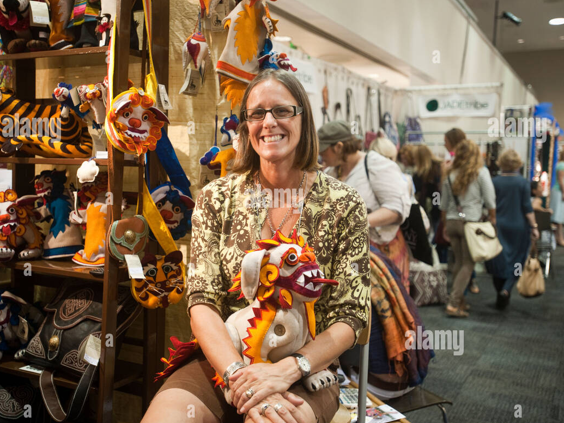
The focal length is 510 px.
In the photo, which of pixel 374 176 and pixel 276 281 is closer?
pixel 276 281

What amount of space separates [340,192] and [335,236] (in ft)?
0.46

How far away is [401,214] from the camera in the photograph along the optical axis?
2865 mm

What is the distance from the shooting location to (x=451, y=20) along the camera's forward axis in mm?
6767

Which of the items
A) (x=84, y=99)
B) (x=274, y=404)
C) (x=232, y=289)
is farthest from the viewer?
(x=84, y=99)

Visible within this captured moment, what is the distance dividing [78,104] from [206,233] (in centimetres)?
74

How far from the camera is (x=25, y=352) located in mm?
1974

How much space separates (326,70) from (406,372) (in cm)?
290

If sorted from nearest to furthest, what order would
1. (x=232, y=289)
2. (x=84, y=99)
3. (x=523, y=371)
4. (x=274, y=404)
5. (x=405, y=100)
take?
(x=274, y=404) → (x=232, y=289) → (x=84, y=99) → (x=523, y=371) → (x=405, y=100)

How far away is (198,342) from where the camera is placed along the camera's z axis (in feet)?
4.93

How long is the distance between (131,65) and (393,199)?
1517mm

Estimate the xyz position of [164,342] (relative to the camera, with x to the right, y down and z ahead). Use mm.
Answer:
(-495, 551, 2145)

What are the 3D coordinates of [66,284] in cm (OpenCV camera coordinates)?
(-89, 30, 210)

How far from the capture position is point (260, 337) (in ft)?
4.23

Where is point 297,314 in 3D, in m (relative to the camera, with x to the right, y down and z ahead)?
(0.04, 0.26, 1.31)

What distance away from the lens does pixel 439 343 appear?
14.2 feet

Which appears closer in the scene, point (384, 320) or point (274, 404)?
point (274, 404)

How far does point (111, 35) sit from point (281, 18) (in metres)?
2.16

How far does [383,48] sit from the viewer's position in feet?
16.4

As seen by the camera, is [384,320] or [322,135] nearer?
[384,320]

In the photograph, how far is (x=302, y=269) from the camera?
1242 mm

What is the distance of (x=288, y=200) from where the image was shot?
5.08 ft

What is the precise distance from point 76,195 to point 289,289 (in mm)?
1121
